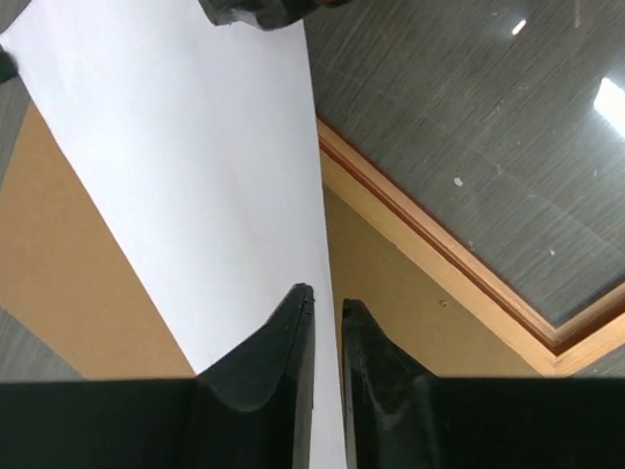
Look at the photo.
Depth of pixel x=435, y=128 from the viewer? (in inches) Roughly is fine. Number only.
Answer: 10
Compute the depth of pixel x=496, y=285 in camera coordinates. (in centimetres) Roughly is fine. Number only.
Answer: 27
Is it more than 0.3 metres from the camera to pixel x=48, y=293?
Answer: Yes
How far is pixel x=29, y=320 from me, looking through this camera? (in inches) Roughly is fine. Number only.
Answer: 17
